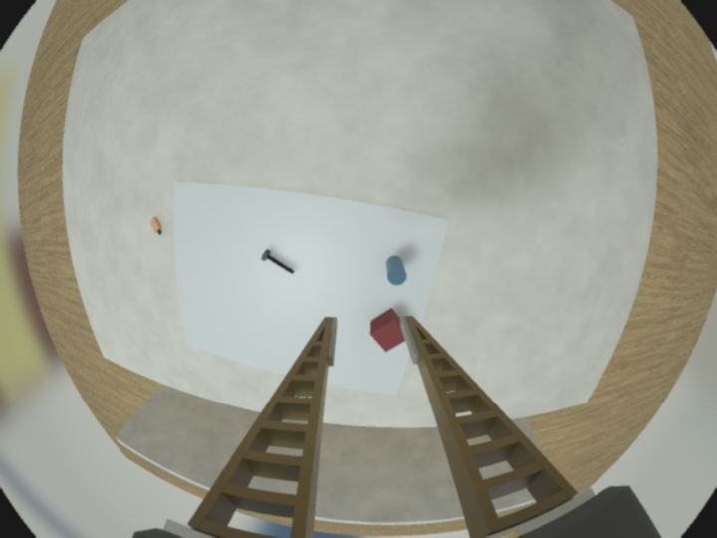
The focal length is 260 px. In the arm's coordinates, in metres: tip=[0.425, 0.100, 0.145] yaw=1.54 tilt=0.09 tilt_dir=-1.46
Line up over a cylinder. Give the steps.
Cylinder: pixel (395, 270)
Spot straight below the gripper: (372, 255)
Gap right in the image ≈ 0.023 m
Gap up in the image ≈ -0.003 m
Image right, in the arm's axes = (cos(yaw), sin(yaw)) = (cos(1.54), sin(1.54)) = (0.031, 1.000)
Image up, in the arm's axes = (-sin(yaw), cos(yaw)) = (-1.000, 0.031)
Move = gap right × image right + gap up × image up = 0.023 × (0.031, 1.000) + (-0.003) × (-1.000, 0.031) = (0.004, 0.023) m
Target = tip + move = (0.425, 0.100) + (0.004, 0.023) = (0.429, 0.123) m
Distance to move = √(0.004² + 0.023²) = 0.023 m
Already lined up (within 0.02 m)? 0.023 ≥ 0.02, so no
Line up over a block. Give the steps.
Block: pixel (387, 330)
Spot straight below the gripper: (372, 255)
Gap right in the image ≈ 0.019 m
Gap up in the image ≈ -0.075 m
Image right, in the arm's axes = (cos(yaw), sin(yaw)) = (cos(1.54), sin(1.54)) = (0.031, 1.000)
Image up, in the arm's axes = (-sin(yaw), cos(yaw)) = (-1.000, 0.031)
Move = gap right × image right + gap up × image up = 0.019 × (0.031, 1.000) + (-0.075) × (-1.000, 0.031) = (0.076, 0.017) m
Target = tip + move = (0.425, 0.100) + (0.076, 0.017) = (0.501, 0.117) m
Distance to move = √(0.076² + 0.017²) = 0.078 m
Already lined up (within 0.02 m)? 0.078 ≥ 0.02, so no
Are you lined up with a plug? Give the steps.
Plug: pixel (156, 225)
Spot straight below the gripper: (372, 255)
Gap right in the image ≈ -0.299 m
Gap up in the image ≈ 0.043 m
Image right, in the arm's axes = (cos(yaw), sin(yaw)) = (cos(1.54), sin(1.54)) = (0.031, 1.000)
Image up, in the arm's axes = (-sin(yaw), cos(yaw)) = (-1.000, 0.031)
Move = gap right × image right + gap up × image up = -0.299 × (0.031, 1.000) + 0.043 × (-1.000, 0.031) = (-0.052, -0.298) m
Target = tip + move = (0.425, 0.100) + (-0.052, -0.298) = (0.373, -0.198) m
Distance to move = √((-0.052)² + (-0.298)²) = 0.303 m
Lined up (within 0.02 m)? 0.303 ≥ 0.02, so no
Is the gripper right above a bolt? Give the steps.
Bolt: pixel (275, 261)
Spot straight below the gripper: (372, 255)
Gap right in the image ≈ -0.110 m
Gap up in the image ≈ -0.006 m
Image right, in the arm's axes = (cos(yaw), sin(yaw)) = (cos(1.54), sin(1.54)) = (0.031, 1.000)
Image up, in the arm's axes = (-sin(yaw), cos(yaw)) = (-1.000, 0.031)
Move = gap right × image right + gap up × image up = -0.110 × (0.031, 1.000) + (-0.006) × (-1.000, 0.031) = (0.003, -0.110) m
Target = tip + move = (0.425, 0.100) + (0.003, -0.110) = (0.428, -0.010) m
Distance to move = √(0.003² + (-0.110)²) = 0.110 m
Lined up (within 0.02 m)? 0.110 ≥ 0.02, so no
